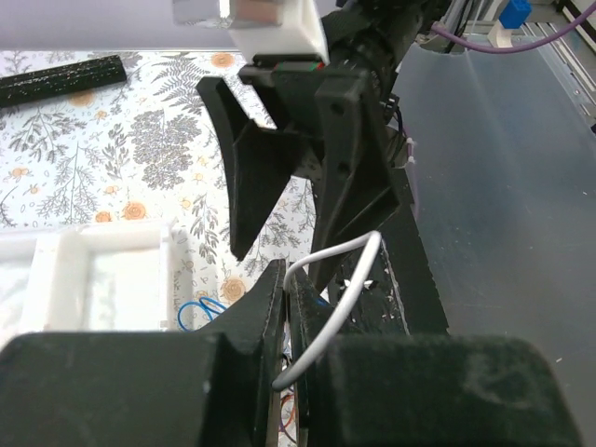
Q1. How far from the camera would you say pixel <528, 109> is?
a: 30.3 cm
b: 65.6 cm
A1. b

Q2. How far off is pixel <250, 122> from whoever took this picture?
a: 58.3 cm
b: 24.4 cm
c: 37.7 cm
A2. b

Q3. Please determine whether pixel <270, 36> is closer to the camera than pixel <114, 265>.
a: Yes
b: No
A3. a

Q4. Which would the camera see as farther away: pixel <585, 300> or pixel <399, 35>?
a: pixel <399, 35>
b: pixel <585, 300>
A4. b

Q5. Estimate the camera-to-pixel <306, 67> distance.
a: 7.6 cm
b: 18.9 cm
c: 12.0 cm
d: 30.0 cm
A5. b

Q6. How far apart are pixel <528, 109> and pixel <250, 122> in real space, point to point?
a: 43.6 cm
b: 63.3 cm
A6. b

